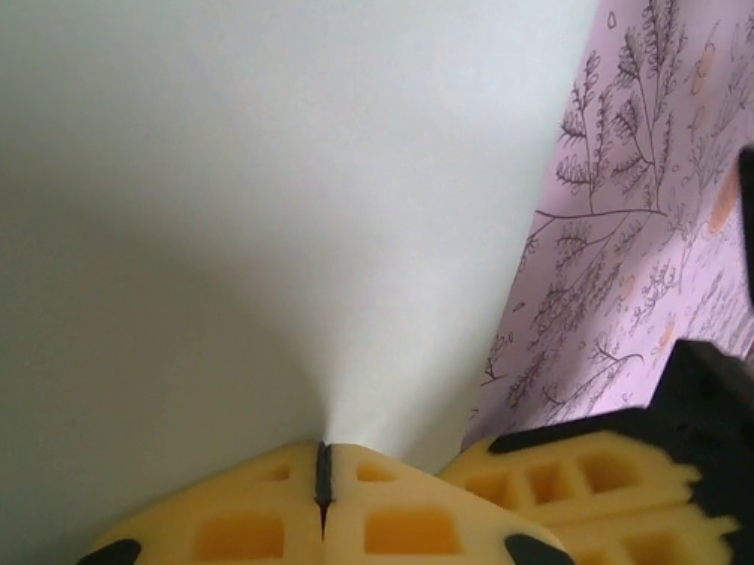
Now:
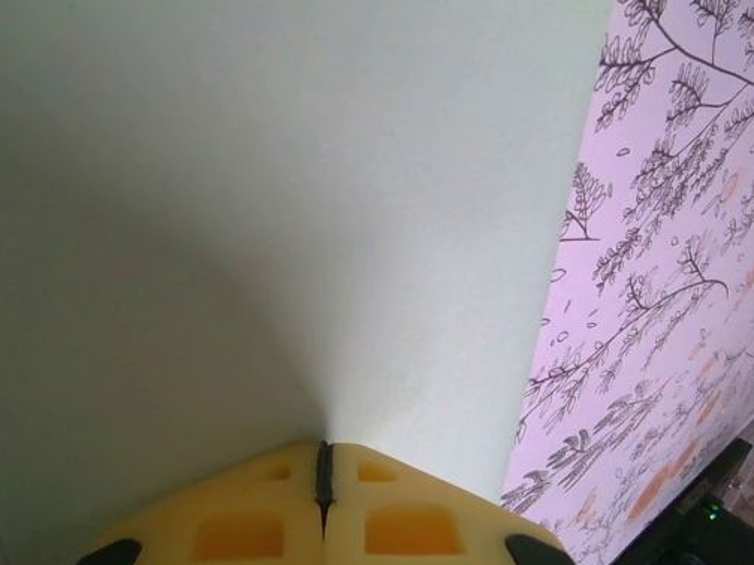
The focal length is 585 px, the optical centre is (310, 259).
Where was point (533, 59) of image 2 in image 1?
[419, 284]
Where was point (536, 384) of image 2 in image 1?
hidden
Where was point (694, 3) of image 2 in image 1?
[566, 182]
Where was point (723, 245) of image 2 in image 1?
[631, 329]
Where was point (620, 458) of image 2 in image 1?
hidden
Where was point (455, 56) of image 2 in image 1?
[345, 314]
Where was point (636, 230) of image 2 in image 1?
[542, 353]
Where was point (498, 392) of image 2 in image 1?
hidden
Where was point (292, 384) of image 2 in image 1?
moved
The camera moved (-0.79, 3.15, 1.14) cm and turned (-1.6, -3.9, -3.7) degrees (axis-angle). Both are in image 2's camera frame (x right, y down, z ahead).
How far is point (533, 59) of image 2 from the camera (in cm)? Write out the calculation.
Match in image 1: (419, 284)
Lens distortion: small
With the camera's turn undone = (419, 284) rotated by (1.6, 3.9, 3.7) degrees = (459, 276)
Parallax in y = 276 - 59 = 217 px
Pixels from centre = 276 - 259 = 17 px
Depth = (focal length * move down - pixels from centre * move ahead) / parallax = (585 * 3.15 - 17 * 1.14) / 217 = (1842.75 - 19.38) / 217 = 1823.37 / 217 = 8.4 cm
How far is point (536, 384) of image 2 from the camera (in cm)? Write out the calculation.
Match in image 1: hidden, so can't triangulate
Depth: about 14.0 cm
